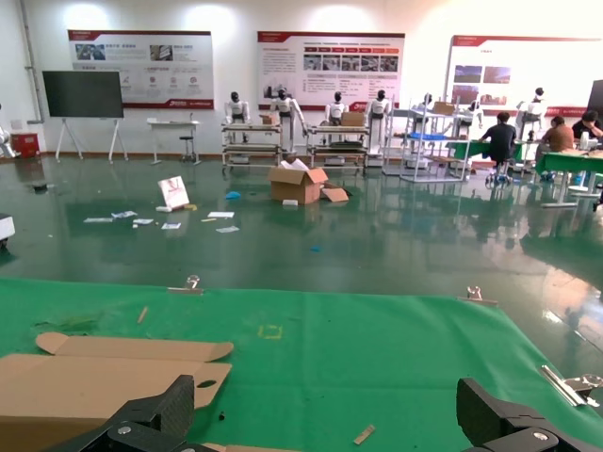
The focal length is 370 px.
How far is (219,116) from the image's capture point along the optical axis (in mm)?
7524

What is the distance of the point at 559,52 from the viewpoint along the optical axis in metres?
6.372

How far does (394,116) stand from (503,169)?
2245 millimetres

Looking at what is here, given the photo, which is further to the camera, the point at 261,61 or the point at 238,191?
the point at 261,61

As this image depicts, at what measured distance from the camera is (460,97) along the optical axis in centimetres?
680.7

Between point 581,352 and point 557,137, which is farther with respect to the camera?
point 557,137

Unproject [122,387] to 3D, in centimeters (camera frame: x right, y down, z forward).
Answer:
(-22.8, 20.1, 46.1)

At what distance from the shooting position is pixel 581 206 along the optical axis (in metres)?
4.962

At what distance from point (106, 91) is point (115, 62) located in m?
0.582

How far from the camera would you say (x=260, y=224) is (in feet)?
13.251

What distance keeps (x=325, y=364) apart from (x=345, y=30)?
7684mm

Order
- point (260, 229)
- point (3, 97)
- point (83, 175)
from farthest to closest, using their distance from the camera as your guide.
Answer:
point (3, 97), point (83, 175), point (260, 229)

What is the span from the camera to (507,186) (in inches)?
249.05

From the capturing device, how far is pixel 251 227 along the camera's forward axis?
3.927 metres

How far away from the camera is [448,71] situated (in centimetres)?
681.7

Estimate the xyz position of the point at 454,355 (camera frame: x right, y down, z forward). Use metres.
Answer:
(0.238, 0.200, 0.577)

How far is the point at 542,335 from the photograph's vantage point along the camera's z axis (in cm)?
233.0

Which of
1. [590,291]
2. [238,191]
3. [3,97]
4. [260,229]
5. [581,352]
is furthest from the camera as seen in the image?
[3,97]

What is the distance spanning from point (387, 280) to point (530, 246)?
1884 millimetres

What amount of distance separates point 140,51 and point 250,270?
6079mm

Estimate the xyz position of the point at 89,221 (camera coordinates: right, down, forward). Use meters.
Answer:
(-2.255, -0.069, 3.852)

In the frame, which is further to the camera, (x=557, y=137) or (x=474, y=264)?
(x=557, y=137)

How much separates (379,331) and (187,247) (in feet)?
9.675
